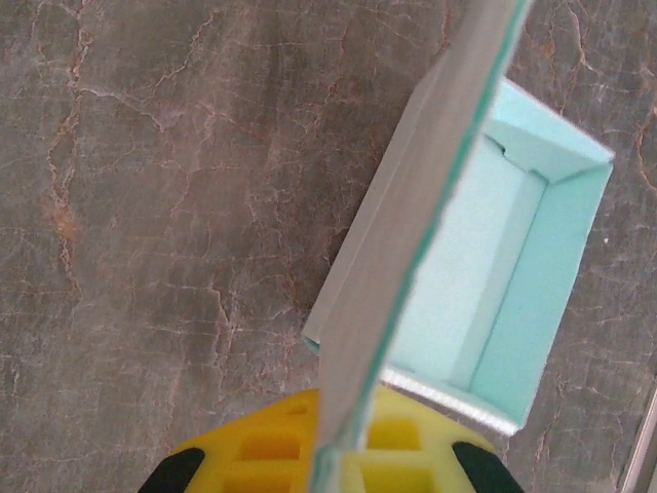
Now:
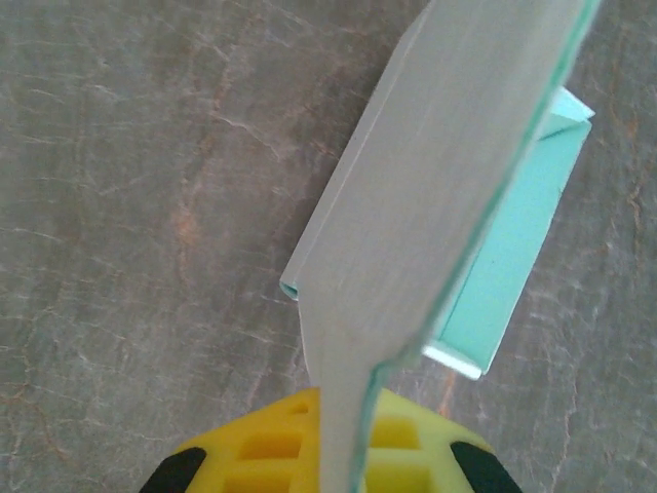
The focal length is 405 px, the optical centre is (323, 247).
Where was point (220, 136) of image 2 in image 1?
[87, 110]
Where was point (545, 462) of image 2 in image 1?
hidden
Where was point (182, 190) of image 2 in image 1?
[51, 178]
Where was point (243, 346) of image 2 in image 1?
[155, 342]
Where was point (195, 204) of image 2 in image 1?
[70, 193]
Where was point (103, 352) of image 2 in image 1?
out of view
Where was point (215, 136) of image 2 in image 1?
[80, 110]
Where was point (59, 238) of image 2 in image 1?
out of view
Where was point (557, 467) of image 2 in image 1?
hidden
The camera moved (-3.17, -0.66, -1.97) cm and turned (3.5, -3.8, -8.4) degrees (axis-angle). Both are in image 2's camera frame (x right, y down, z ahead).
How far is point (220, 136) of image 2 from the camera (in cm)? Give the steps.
In image 1: (87, 110)
Lens distortion: small
Corrected for the turn = (87, 110) rotated by (-3.5, 3.8, 8.4) degrees = (145, 112)
Parallax in x = 145 - 220 = -75 px
Pixels from centre = 145 - 323 = -178 px
Depth = (focal length · move right - pixels from centre · move ahead) / parallax = (405 · (-3.17) - (-178) · (-1.97)) / (-75) = (-1283.85 - 350.66) / (-75) = -1634.51 / (-75) = 21.8 cm
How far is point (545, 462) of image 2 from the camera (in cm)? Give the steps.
In image 1: hidden, so can't triangulate
Depth by eye ≈ 24.3 cm
